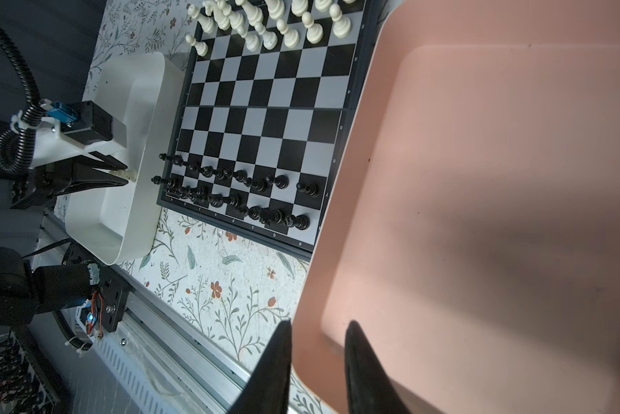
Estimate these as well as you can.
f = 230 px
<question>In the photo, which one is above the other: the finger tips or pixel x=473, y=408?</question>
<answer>the finger tips</answer>
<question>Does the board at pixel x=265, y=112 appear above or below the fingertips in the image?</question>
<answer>above</answer>
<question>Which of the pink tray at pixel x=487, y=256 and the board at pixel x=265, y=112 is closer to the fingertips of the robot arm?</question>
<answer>pink tray</answer>
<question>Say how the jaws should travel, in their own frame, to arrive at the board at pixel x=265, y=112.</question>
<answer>51 mm to the left, then 56 mm up, then 188 mm forward</answer>
